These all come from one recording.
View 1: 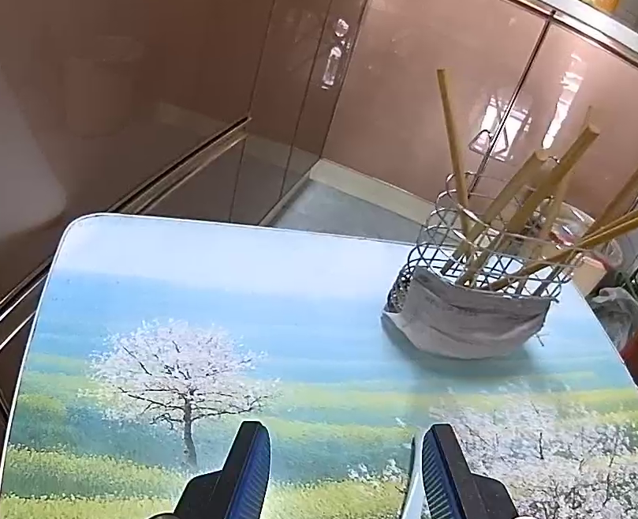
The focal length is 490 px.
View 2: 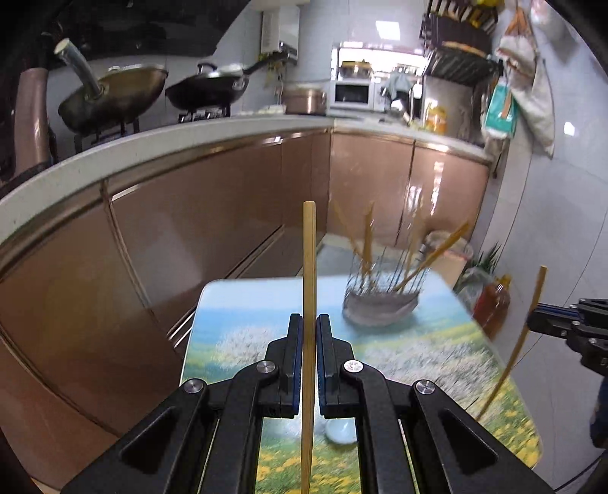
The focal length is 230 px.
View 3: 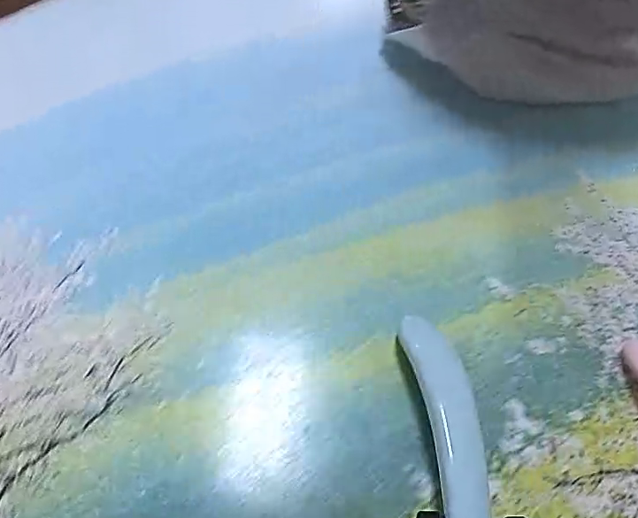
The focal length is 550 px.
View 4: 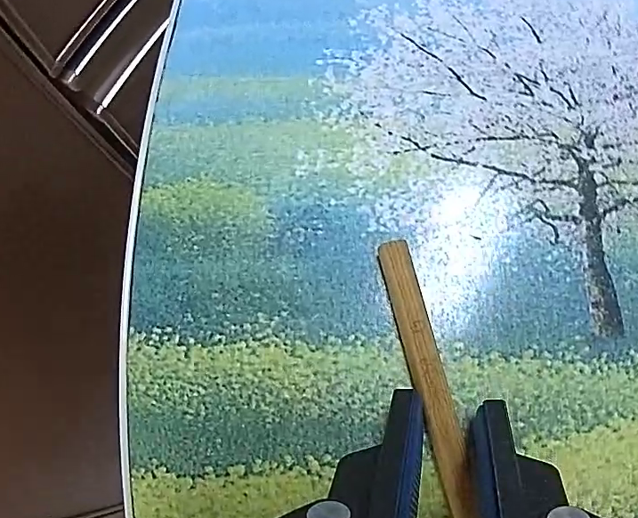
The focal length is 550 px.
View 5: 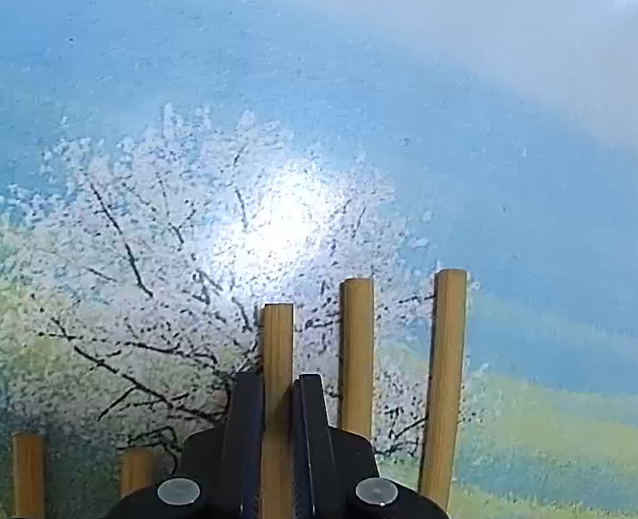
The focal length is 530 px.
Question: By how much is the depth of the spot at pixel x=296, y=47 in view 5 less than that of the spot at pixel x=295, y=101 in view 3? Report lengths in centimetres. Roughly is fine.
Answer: 4 cm.

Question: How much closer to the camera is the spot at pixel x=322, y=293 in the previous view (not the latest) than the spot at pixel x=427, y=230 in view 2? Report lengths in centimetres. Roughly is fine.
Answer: 109 cm.

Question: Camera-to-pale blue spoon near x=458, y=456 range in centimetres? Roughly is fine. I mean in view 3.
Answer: 11 cm.

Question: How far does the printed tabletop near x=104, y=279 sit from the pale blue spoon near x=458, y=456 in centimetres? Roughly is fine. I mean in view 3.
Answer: 11 cm.

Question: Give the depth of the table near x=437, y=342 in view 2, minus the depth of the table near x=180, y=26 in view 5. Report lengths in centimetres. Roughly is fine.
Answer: 24 cm.

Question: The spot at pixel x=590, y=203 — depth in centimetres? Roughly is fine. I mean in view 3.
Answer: 17 cm.

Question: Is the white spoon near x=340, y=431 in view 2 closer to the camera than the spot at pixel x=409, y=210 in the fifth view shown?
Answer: No.

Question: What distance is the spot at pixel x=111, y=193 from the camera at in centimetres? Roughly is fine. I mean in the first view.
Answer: 49 cm.

